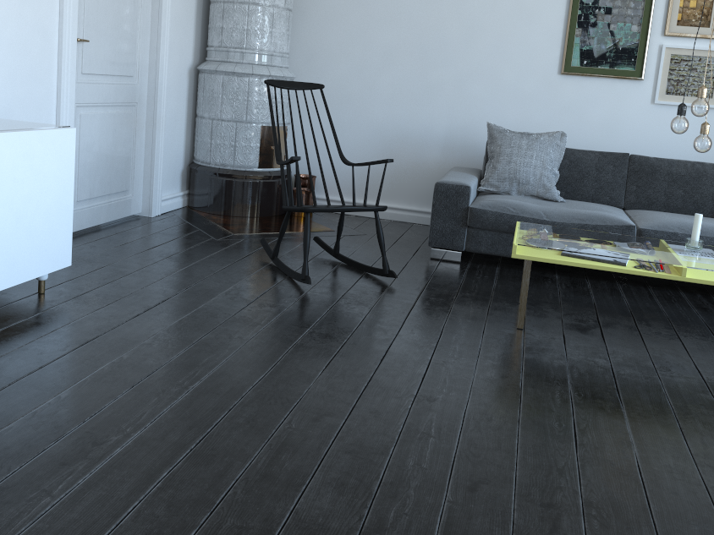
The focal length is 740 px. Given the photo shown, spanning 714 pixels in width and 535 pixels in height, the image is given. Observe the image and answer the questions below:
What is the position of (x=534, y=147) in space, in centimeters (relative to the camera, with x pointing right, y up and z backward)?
(115, 78, -480)

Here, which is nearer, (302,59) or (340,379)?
(340,379)

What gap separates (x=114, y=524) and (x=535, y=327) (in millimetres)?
2188

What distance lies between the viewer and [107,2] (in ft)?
13.9

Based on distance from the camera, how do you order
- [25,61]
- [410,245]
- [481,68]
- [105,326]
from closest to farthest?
[105,326]
[25,61]
[410,245]
[481,68]

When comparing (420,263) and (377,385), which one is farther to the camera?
(420,263)

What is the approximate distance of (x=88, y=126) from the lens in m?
4.28

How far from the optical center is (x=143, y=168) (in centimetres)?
498

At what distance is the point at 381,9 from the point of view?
17.8ft

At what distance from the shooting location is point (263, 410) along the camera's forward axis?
237cm

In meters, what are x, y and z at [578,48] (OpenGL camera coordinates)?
(1.57, 1.55, -5.17)

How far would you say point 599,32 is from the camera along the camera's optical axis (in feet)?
16.8

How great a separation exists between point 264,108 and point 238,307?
2.28 meters

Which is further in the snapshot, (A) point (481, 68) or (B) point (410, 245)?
(A) point (481, 68)

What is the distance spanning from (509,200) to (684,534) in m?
2.85

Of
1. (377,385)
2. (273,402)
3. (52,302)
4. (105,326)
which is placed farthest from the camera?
(52,302)

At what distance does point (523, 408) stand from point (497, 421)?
0.49 feet

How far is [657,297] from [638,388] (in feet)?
4.89

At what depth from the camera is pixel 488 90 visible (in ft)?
17.6

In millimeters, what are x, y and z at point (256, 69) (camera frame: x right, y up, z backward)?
(-704, 1387, -5113)

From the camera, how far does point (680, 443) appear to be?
2426mm

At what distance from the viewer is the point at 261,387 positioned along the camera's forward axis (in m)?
2.53

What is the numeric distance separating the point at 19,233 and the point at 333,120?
125 inches
